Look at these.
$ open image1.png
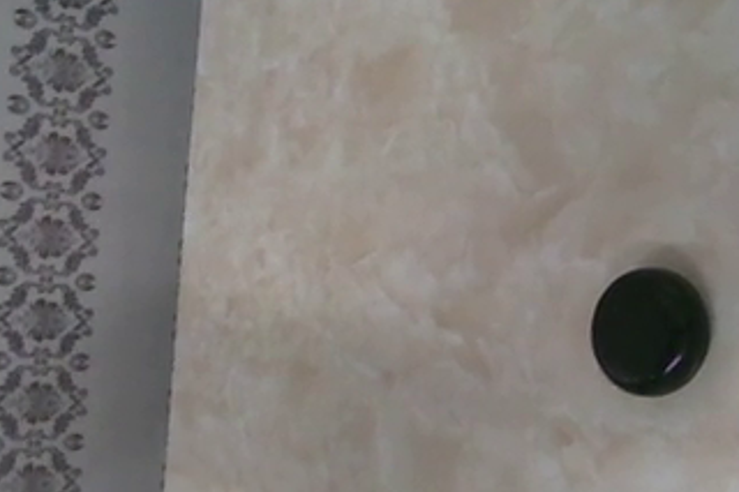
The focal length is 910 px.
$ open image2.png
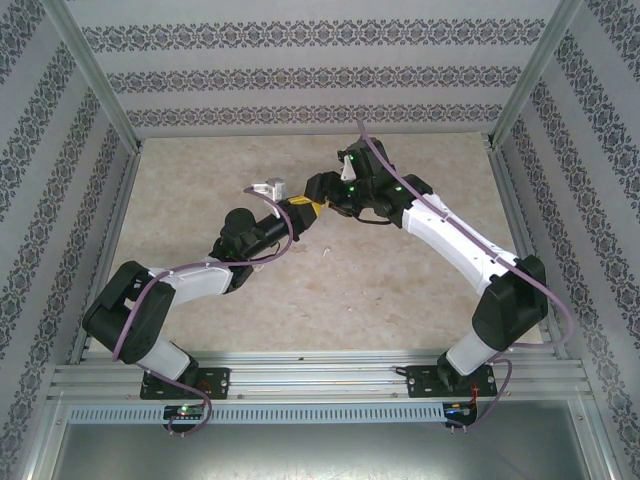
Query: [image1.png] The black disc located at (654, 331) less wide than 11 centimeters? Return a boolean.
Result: True
